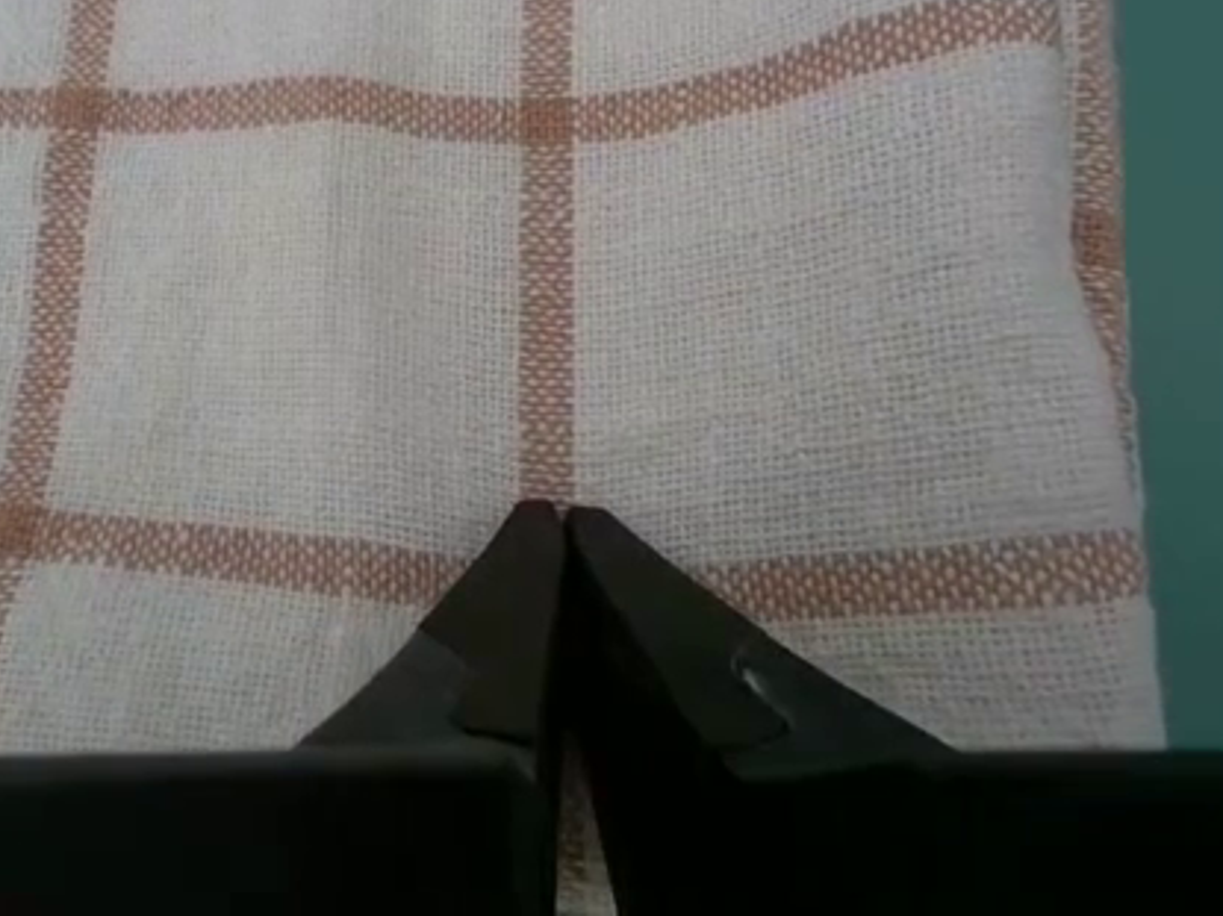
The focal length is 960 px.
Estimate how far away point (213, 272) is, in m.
0.124
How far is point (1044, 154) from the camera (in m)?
0.102
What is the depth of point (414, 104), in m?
0.125
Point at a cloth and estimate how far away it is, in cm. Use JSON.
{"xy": [175, 219], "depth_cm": 12.7}
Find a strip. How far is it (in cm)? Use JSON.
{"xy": [959, 22], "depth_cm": 10.6}
